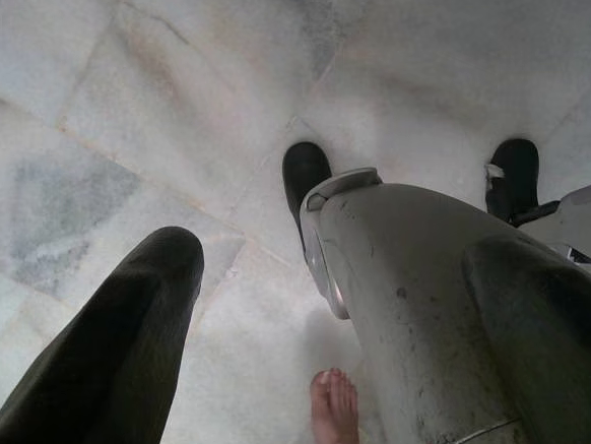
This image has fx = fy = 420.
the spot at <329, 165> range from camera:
57.8 cm
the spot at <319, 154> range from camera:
56.5 cm
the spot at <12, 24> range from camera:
54.5 cm
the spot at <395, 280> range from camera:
12.7 cm
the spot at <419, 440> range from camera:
9.6 cm
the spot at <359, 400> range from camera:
65.5 cm
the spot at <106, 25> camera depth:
54.4 cm
